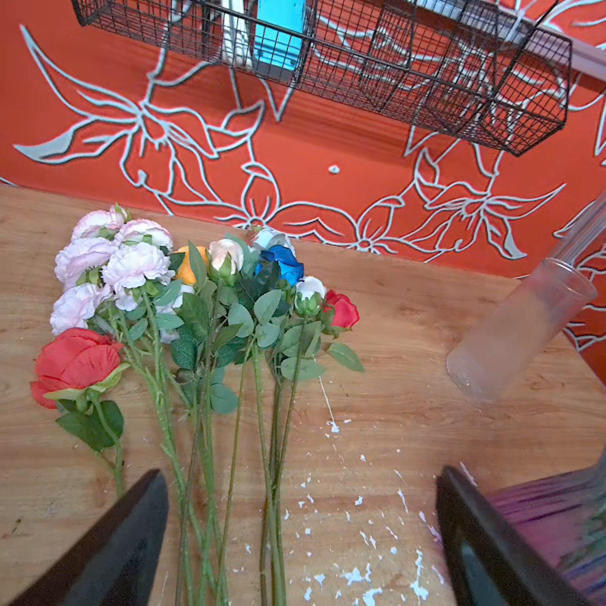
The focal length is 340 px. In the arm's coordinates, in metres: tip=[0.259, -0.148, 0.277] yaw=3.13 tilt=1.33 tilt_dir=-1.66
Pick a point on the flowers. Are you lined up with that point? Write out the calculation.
Flowers: at (206, 314)
Going straight down, the gripper lands: below the image
Gap right in the image ≈ -0.048 m
Gap up in the image ≈ 0.247 m
Image right, in the arm's axes = (cos(yaw), sin(yaw)) = (cos(3.13), sin(3.13)) = (-1.000, 0.012)
Image up, in the arm's axes = (-sin(yaw), cos(yaw)) = (-0.012, -1.000)
Move = gap right × image right + gap up × image up = -0.048 × (-1.000, 0.012) + 0.247 × (-0.012, -1.000) = (0.045, -0.248) m
Target = tip + move = (0.259, -0.148) + (0.045, -0.248) = (0.304, -0.396) m
Distance to move = √(0.045² + (-0.248)²) = 0.252 m
Lined up (within 0.02 m)? 0.252 ≥ 0.02, so no
